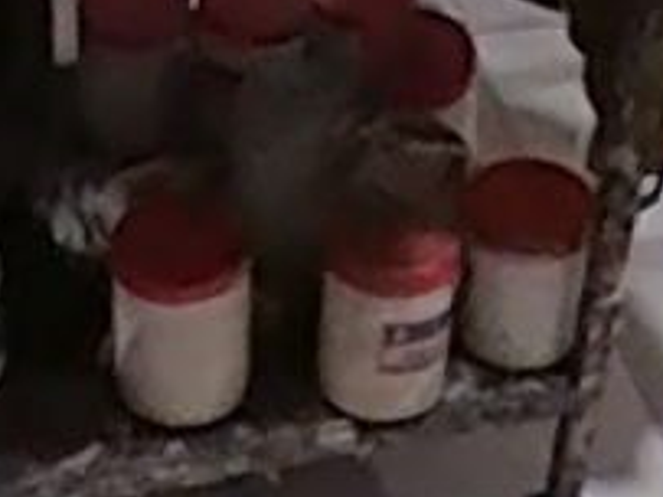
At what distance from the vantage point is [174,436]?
1.50 metres

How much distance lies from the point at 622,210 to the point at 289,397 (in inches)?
12.09

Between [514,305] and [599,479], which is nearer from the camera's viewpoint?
[514,305]

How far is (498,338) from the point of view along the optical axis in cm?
154.3

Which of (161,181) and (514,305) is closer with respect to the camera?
(514,305)

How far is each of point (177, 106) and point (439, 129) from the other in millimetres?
258

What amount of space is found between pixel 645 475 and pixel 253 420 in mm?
434

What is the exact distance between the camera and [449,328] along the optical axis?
1480 mm

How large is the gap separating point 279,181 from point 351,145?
7.8cm

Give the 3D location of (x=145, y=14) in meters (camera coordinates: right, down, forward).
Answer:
(-0.172, -0.216, 1.763)

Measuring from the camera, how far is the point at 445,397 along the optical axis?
153.6 cm

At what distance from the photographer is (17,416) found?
1.85m

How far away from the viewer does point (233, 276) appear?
1497mm

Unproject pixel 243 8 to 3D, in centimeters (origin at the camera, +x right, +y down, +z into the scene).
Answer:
(-7.8, -21.4, 169.1)

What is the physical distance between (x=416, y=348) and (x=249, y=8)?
1.258ft

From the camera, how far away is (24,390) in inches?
73.23

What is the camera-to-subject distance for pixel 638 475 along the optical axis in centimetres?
174.9

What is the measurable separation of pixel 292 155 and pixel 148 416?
25.4 centimetres

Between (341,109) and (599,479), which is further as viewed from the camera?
(599,479)

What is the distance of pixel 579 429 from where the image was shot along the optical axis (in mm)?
1638

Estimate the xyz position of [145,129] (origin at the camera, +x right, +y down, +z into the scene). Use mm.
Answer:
(-169, -108, 1719)
